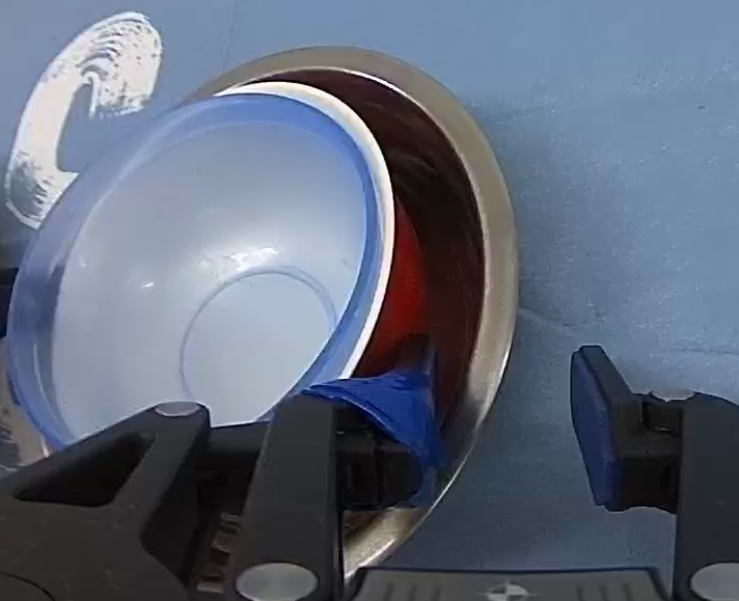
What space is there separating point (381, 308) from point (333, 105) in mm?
49

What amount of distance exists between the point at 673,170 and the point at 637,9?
5.8cm

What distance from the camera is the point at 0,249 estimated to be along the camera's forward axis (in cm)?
33.4

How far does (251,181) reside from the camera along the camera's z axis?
18.3 cm

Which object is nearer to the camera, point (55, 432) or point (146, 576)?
point (146, 576)

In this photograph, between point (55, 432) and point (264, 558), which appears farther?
point (55, 432)

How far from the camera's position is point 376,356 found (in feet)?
0.446

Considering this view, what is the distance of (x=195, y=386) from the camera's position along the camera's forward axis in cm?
19.0

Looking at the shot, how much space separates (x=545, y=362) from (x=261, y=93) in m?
0.094

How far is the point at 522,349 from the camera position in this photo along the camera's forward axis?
0.638 feet

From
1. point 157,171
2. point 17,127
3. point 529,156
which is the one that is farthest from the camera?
point 17,127

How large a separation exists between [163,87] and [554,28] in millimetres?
171

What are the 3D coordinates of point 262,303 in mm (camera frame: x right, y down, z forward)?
(-26, 1, 190)

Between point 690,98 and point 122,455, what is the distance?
0.172 meters

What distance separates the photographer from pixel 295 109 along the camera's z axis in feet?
0.542

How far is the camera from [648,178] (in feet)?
0.630

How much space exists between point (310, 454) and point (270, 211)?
0.107 m

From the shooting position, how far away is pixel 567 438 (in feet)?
0.592

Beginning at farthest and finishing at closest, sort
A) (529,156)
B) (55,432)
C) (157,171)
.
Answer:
1. (529,156)
2. (157,171)
3. (55,432)

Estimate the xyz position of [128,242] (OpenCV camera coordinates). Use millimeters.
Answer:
(-62, -13, 191)

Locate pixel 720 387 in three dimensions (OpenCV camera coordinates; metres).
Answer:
(0.080, 0.022, 0.166)

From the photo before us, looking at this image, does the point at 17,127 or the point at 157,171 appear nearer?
the point at 157,171

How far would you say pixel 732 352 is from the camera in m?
0.166
